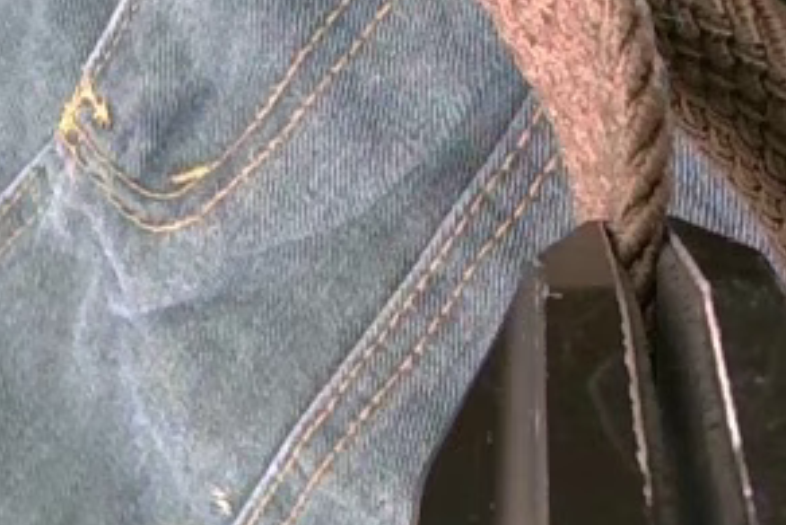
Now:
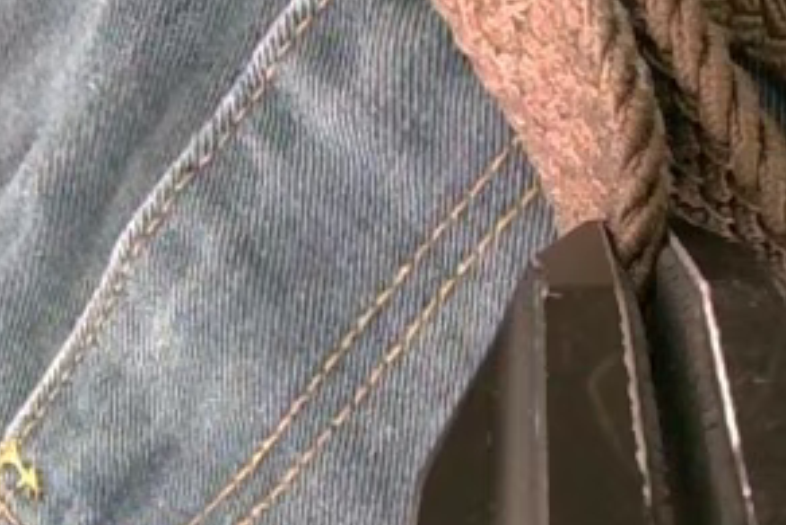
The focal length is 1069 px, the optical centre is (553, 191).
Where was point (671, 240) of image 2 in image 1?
on the gripper
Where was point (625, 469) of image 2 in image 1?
on the gripper
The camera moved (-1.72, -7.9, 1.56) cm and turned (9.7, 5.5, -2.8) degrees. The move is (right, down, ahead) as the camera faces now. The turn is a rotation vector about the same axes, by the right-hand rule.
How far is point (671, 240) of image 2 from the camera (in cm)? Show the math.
Match in image 1: it moves with the camera, so can't triangulate
Estimated depth: about 8.8 cm
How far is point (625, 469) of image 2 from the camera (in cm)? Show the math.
Match in image 1: it moves with the camera, so can't triangulate
Estimated depth: about 6.3 cm
